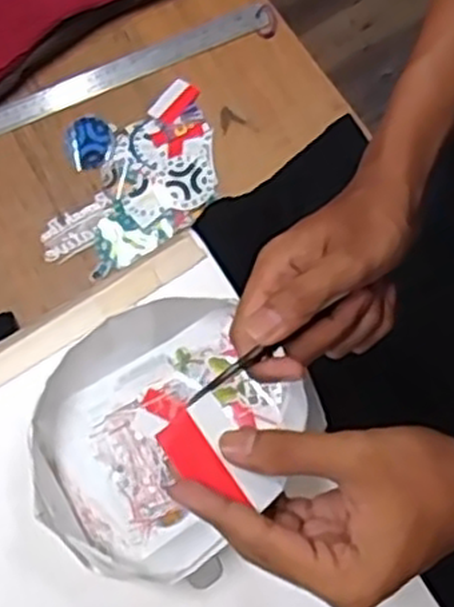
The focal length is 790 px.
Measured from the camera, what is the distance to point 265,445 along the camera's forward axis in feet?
1.26

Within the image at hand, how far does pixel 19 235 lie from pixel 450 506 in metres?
0.56

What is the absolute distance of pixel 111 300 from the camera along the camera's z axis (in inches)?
24.04

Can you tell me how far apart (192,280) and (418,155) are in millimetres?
231

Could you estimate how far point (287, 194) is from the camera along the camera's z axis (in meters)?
0.76

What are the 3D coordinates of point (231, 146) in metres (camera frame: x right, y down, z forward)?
(0.005, -0.162, 0.802)

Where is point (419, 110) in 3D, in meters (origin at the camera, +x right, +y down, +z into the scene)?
(0.112, -0.112, 0.441)

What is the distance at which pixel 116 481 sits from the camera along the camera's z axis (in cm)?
58.3

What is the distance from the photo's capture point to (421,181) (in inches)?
17.47

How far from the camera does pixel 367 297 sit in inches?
17.16

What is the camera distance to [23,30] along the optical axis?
0.81 metres

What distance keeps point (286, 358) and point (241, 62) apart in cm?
49.1

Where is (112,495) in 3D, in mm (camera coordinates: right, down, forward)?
(-78, 132, 581)

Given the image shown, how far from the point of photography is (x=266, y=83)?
0.82 meters

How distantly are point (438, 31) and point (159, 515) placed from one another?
370mm

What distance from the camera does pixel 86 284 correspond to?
0.80 m

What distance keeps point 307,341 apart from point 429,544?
0.391 feet

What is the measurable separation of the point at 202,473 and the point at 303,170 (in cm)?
44.8
